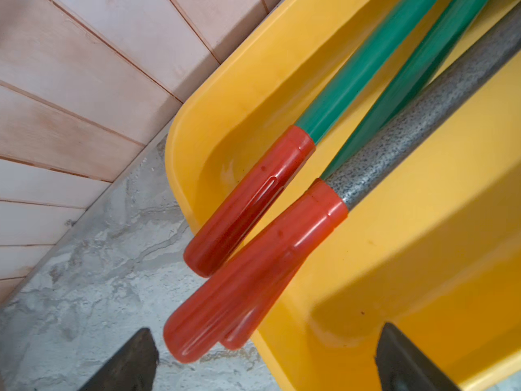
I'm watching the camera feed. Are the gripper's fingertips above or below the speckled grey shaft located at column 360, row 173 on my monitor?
Below.
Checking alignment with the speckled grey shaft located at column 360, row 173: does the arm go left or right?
Right.
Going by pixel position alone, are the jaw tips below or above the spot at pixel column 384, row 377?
Above.
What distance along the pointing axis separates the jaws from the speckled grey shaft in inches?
2.8 inches.
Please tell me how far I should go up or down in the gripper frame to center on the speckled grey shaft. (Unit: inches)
Up 1.0 inches.
